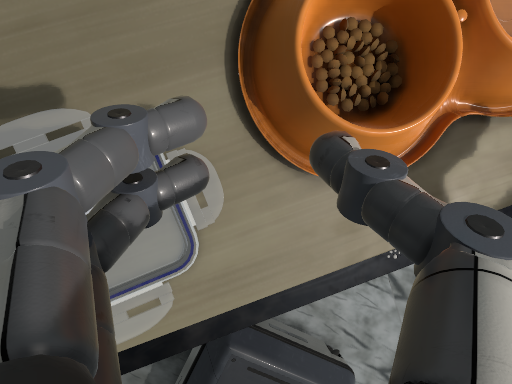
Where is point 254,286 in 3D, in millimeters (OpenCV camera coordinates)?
(-1, 66, 234)

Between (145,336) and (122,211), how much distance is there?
0.16m

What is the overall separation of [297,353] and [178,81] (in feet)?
3.14

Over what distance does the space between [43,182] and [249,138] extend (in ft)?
0.54

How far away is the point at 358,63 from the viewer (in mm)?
224

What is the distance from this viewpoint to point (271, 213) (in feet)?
0.76

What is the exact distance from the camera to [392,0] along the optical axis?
21.0 cm

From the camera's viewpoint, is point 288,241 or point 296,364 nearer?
point 288,241

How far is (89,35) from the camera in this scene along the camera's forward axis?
0.21 metres

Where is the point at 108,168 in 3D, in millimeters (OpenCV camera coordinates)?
(-38, -6, 86)

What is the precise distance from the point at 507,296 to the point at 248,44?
202mm

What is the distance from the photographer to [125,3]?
209 mm

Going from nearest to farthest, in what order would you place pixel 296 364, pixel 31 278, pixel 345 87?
1. pixel 31 278
2. pixel 345 87
3. pixel 296 364

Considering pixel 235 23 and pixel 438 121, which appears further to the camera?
pixel 438 121

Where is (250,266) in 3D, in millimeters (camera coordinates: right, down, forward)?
(-4, 52, 232)

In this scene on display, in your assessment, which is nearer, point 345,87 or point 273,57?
point 273,57

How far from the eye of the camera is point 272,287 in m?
0.24

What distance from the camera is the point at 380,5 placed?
21.7 cm

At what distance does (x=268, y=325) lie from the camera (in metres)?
1.05

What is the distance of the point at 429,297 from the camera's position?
0.07 metres

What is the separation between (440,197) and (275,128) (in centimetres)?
13.4

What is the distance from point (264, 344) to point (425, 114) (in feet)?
2.96

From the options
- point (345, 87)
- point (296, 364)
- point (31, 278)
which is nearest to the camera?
point (31, 278)
